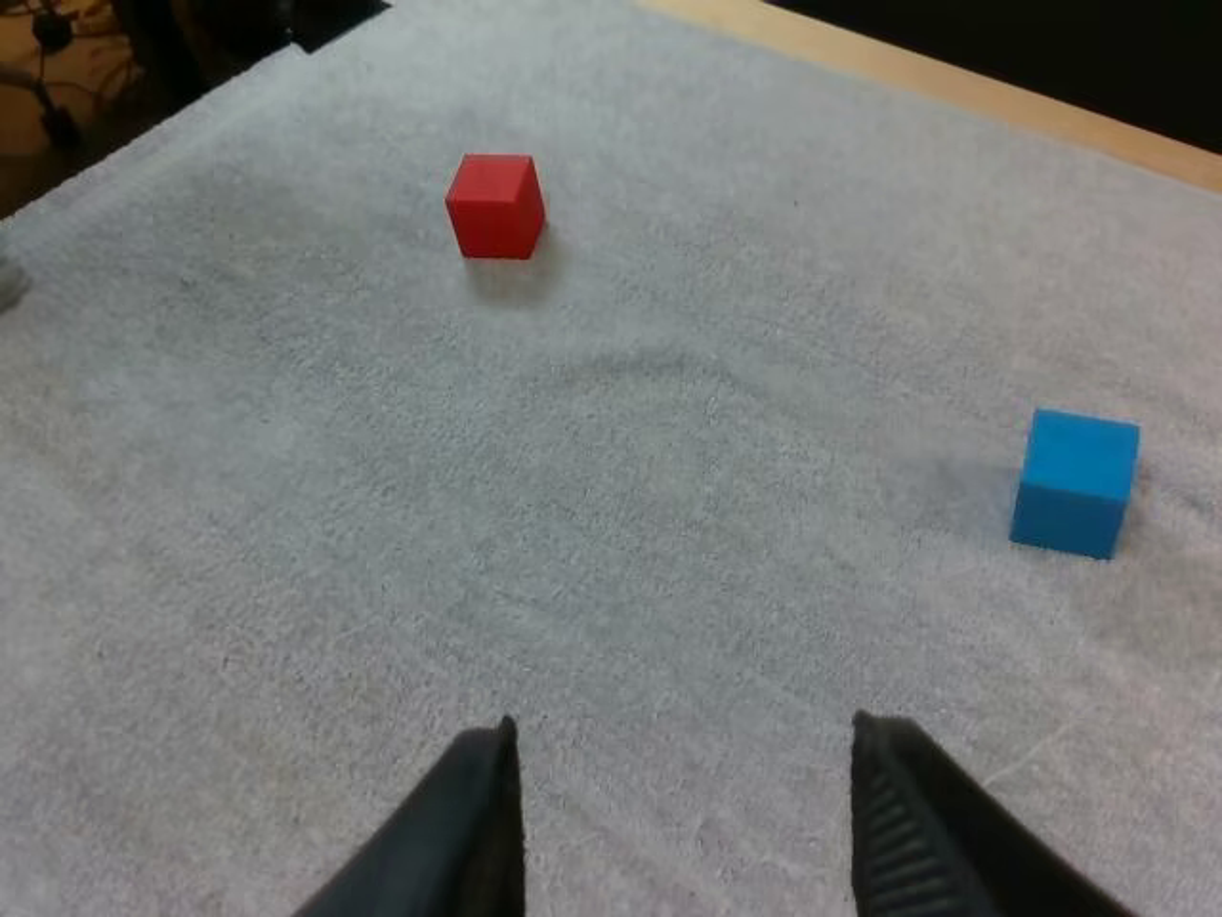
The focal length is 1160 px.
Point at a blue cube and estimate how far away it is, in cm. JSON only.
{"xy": [1079, 467], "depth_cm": 44.8}
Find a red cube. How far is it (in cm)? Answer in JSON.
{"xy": [493, 201], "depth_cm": 59.9}
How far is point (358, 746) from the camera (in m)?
0.46
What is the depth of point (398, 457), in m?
0.55
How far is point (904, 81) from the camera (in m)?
0.68
